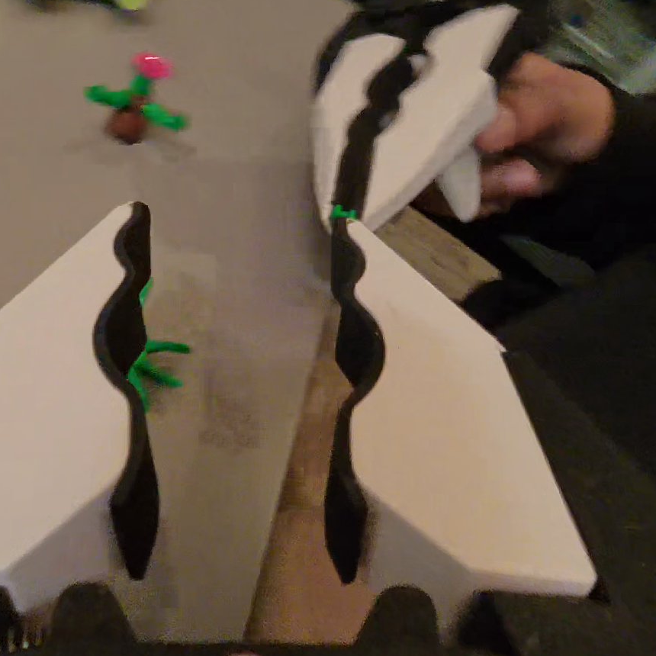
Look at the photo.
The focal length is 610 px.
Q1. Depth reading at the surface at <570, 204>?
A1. 320 millimetres

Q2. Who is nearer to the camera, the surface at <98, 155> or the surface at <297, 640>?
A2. The surface at <297, 640>

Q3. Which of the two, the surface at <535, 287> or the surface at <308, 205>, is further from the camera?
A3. The surface at <535, 287>

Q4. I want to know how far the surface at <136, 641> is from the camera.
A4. 57 millimetres

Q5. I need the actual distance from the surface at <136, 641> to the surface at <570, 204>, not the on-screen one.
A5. 310 millimetres

